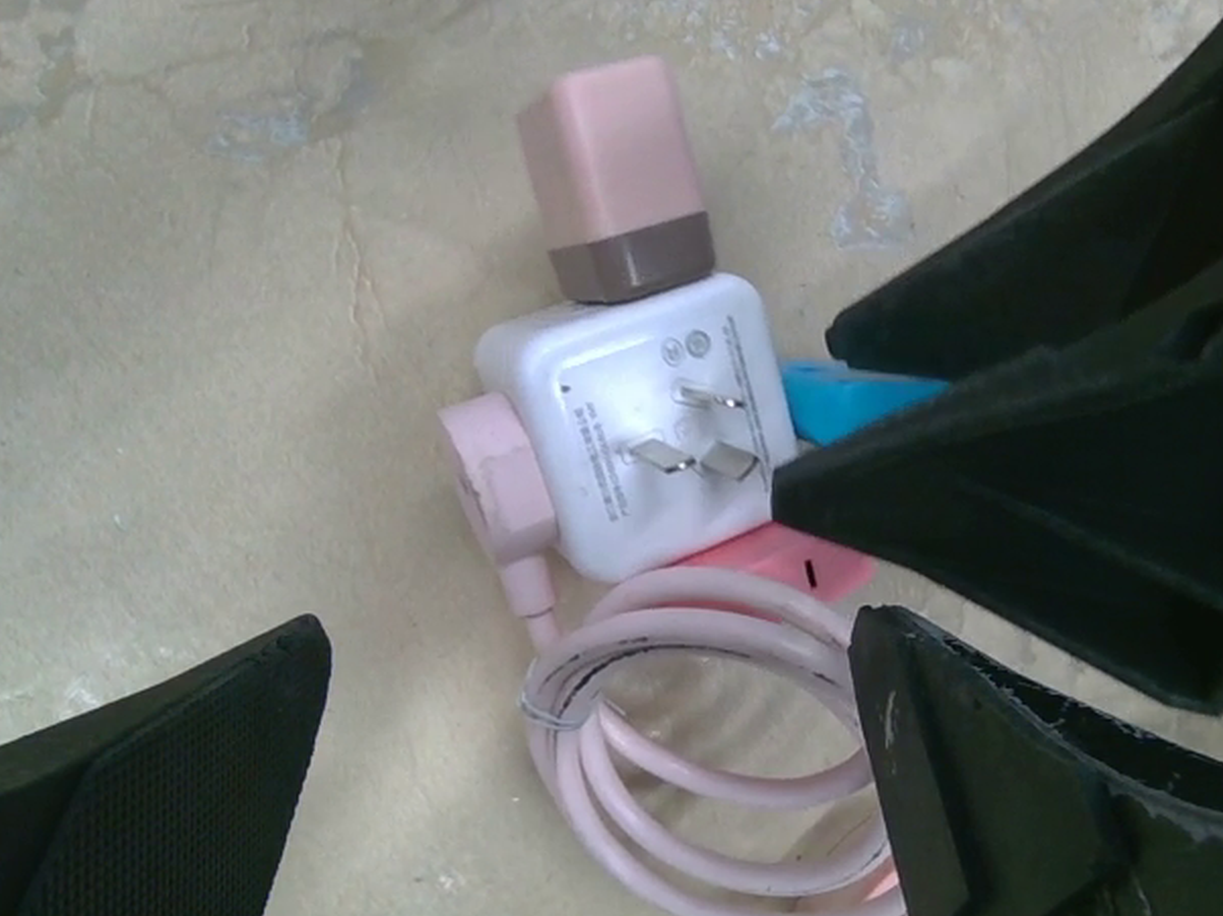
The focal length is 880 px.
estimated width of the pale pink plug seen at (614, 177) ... 3.4 centimeters
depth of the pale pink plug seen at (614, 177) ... 17.3 centimeters
